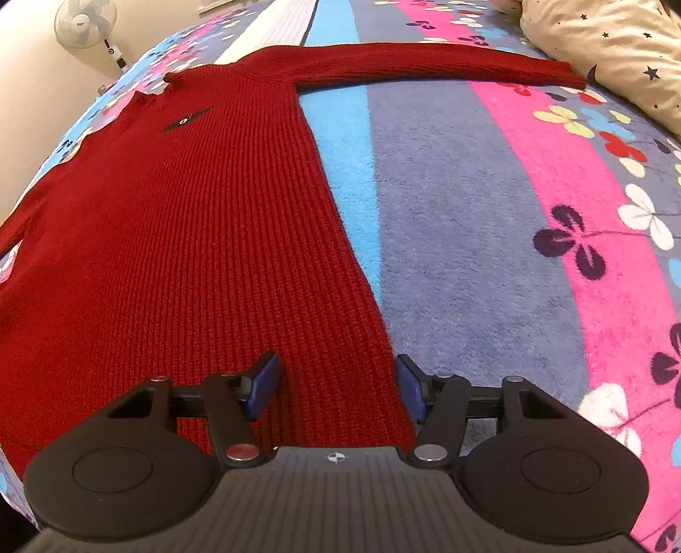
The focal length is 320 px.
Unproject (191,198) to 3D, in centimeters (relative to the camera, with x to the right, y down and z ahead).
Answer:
(-12.5, -7.4, 24.7)

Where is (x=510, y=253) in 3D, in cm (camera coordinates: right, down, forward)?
(11.1, -2.0, 18.1)

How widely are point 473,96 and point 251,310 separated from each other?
1.040ft

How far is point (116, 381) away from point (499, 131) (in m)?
0.36

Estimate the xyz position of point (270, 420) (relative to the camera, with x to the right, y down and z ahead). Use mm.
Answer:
(-30, 62, 134)

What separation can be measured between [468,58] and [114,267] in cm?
45.9

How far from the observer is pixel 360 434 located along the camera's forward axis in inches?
4.90

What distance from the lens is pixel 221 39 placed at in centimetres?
65.3

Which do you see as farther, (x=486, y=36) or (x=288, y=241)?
(x=486, y=36)

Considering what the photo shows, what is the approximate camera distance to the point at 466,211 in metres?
0.20

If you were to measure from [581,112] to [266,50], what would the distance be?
1.436ft

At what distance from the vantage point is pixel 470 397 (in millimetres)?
82

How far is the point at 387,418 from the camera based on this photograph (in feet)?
0.41

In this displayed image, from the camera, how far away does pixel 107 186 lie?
1.009ft

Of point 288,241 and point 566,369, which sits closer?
point 566,369

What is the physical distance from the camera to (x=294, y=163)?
0.797ft

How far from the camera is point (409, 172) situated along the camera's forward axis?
23.0 cm

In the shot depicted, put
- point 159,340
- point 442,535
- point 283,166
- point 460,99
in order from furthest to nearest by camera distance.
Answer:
1. point 460,99
2. point 283,166
3. point 159,340
4. point 442,535

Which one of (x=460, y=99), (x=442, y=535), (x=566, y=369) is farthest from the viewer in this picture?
(x=460, y=99)

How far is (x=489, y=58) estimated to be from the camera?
0.31 m

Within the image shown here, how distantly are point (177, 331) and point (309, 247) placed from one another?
98 millimetres

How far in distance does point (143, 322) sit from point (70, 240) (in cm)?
21.1
